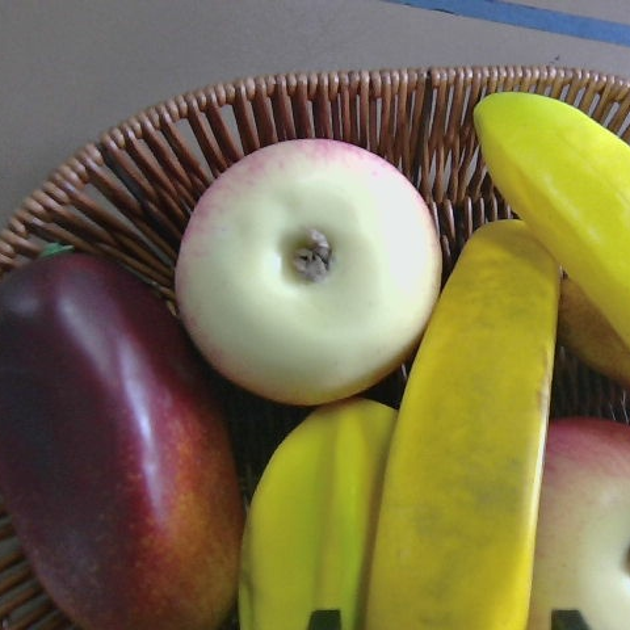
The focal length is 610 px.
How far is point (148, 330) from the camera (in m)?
0.17
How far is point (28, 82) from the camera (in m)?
0.22
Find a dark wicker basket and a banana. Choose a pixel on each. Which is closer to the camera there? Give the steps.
Dark wicker basket: pixel (120, 202), depth: about 19.5 cm
Banana: pixel (456, 537), depth: about 14.1 cm
Compare the depths: 14.1 < 19.5
Closer: banana
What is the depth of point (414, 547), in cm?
14.5
